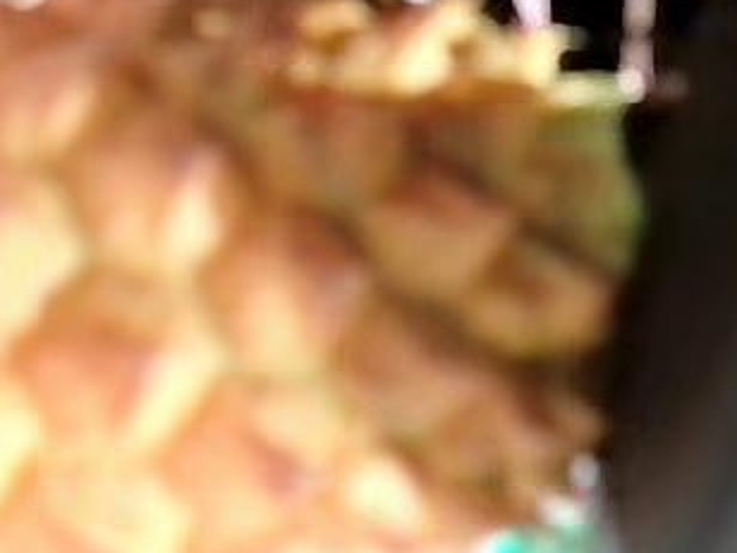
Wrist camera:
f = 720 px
the depth at point (108, 128)? Give it in cm. Leave out the unit. 7.8
How far back from the lens is point (360, 65)? Give it in cm. Leave out the unit. 7.7
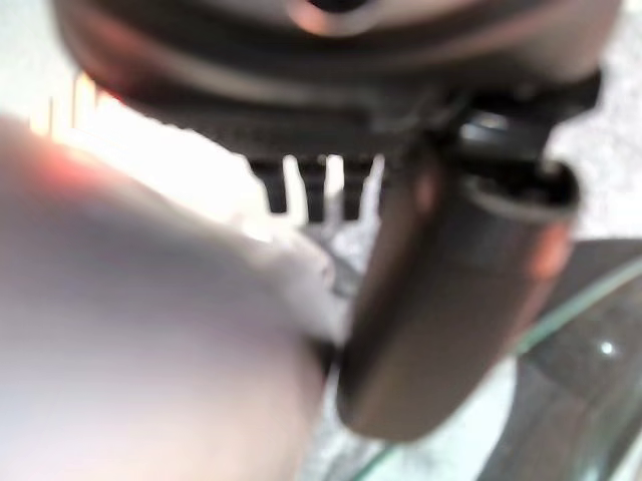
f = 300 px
the depth at point (268, 354)? Give it in cm. Leave out the unit. 7.6
How far back from the lens is point (191, 313)? Give it in cm. Leave out the unit. 6.4
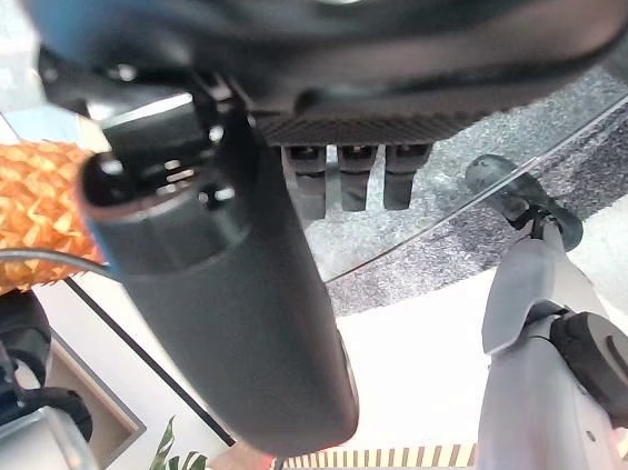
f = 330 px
the depth at point (335, 437)? Give it in cm. Leave out the unit. 8.9
How far back from the lens is point (312, 307)? Give it in cm. Leave out the unit. 7.0
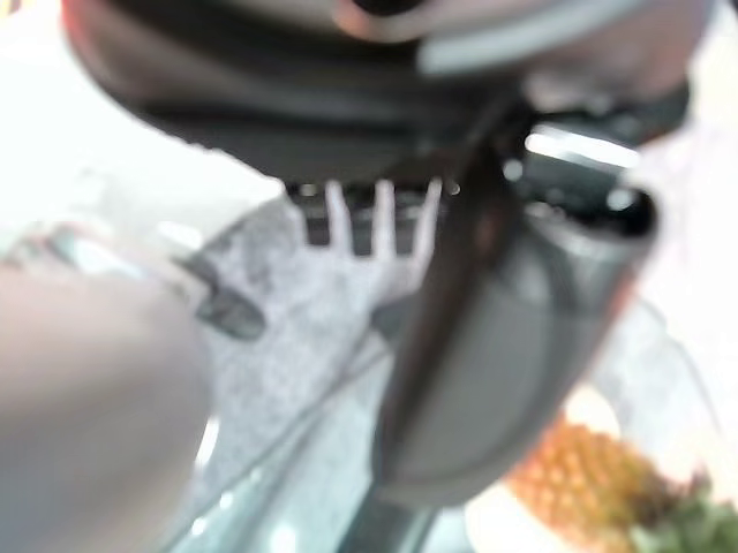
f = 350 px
the depth at point (309, 415)? Give it in cm. Leave out the unit. 57.9
How far back from the lens is point (405, 346)? Give it in cm. Leave out the unit. 6.7
